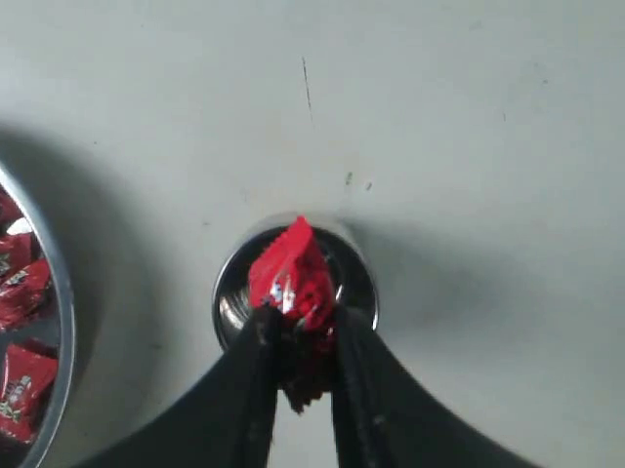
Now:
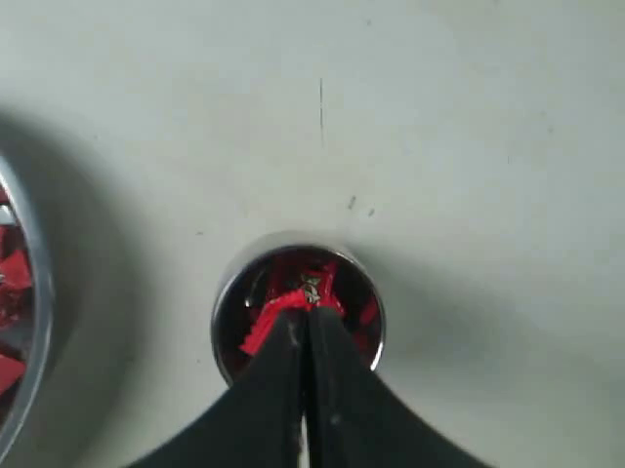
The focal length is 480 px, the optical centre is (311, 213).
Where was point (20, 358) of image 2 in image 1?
[54, 355]
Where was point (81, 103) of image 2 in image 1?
[78, 114]
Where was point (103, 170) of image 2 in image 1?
[106, 174]
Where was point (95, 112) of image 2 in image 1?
[92, 120]
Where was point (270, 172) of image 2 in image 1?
[263, 157]
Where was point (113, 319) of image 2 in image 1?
[135, 312]
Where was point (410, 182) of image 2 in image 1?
[402, 151]
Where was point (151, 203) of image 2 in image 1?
[155, 200]
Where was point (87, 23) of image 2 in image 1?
[74, 36]
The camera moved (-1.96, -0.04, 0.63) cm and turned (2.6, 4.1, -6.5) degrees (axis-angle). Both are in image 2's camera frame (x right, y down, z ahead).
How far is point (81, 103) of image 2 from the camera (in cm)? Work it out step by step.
In image 1: (78, 114)
Lens distortion: small
With the camera's turn undone = (78, 114) rotated by (-2.6, -4.1, 6.5) degrees = (49, 105)
Parallax in x = 49 - 81 = -32 px
Pixels from centre = 49 - 311 = -262 px
Depth = (focal length × move right - pixels from centre × move ahead) / parallax = (480 × (-1.96) - (-262) × 0.63) / (-32) = (-940.8 - (-165.06)) / (-32) = -775.74 / (-32) = 24.2 cm
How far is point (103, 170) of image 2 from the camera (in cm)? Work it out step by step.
In image 1: (106, 174)
Lens distortion: small
With the camera's turn undone = (106, 174) rotated by (-2.6, -4.1, 6.5) degrees = (70, 169)
Parallax in x = 70 - 103 = -33 px
Pixels from centre = 70 - 311 = -241 px
Depth = (focal length × move right - pixels from centre × move ahead) / parallax = (480 × (-1.96) - (-241) × 0.63) / (-33) = (-940.8 - (-151.83)) / (-33) = -788.97 / (-33) = 23.9 cm
